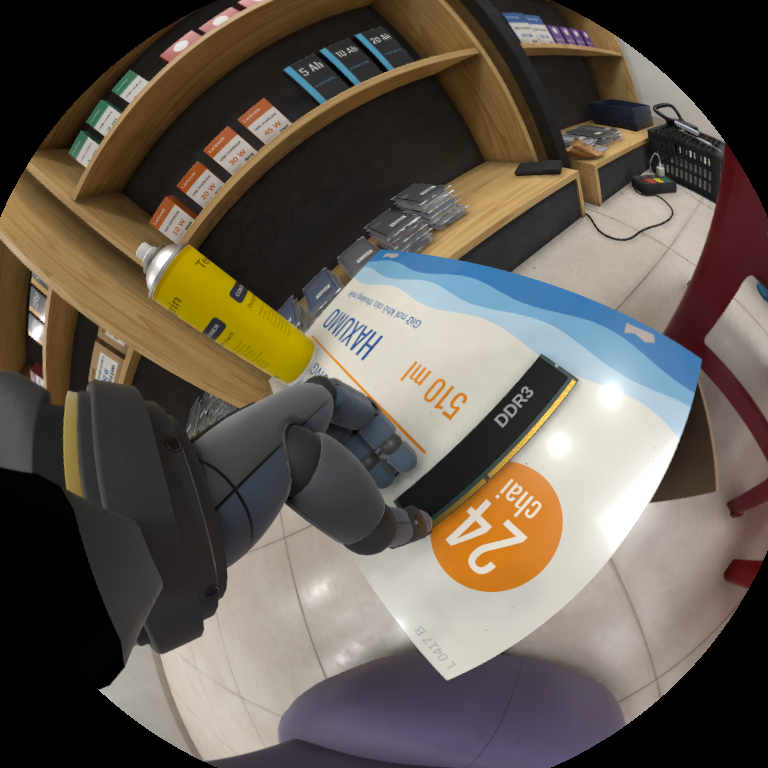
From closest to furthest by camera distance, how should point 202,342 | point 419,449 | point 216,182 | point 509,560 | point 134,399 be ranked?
point 134,399
point 509,560
point 419,449
point 216,182
point 202,342

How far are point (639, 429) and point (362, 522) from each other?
0.480 ft

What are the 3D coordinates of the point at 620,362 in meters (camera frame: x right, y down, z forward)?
(0.142, -0.013, 0.104)

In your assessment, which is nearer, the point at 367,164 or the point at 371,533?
the point at 371,533

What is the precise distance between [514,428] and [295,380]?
0.771 ft

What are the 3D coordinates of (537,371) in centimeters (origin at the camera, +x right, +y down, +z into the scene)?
(9.2, -0.8, 13.2)

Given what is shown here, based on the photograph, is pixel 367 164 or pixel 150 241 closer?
pixel 150 241

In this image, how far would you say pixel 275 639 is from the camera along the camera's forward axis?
14.74 inches

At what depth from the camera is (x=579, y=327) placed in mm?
129

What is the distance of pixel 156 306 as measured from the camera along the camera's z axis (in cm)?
39.5

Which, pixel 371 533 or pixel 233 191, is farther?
pixel 233 191

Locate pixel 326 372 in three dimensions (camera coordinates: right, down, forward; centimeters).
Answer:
(-6.0, -1.2, 26.0)

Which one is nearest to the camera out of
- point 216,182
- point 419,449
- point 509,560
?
point 509,560

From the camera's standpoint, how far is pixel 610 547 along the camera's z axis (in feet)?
0.227

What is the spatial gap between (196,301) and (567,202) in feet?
2.523

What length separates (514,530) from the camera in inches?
4.14

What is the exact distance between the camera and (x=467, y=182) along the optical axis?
545mm

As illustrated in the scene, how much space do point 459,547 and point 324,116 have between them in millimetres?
678

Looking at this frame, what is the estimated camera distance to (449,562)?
11.5cm

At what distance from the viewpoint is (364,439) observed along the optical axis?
15.5 centimetres

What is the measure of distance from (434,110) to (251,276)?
75.6 centimetres

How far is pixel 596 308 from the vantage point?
0.125 metres

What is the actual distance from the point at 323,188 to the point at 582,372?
0.720 meters
